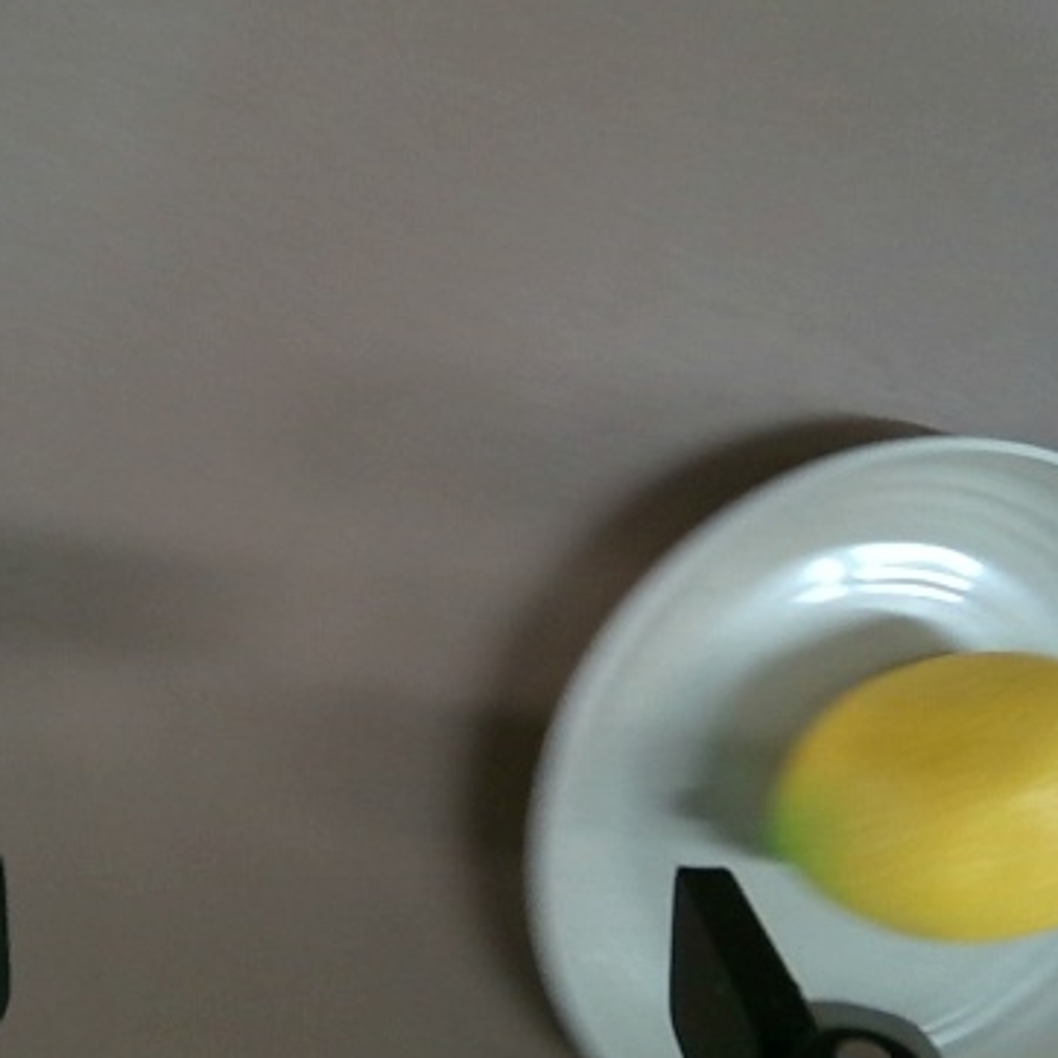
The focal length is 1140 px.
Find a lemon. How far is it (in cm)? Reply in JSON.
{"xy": [974, 790], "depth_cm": 23.3}
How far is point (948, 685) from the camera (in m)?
0.244
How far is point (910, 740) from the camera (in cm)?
24.0
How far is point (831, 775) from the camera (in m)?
0.248
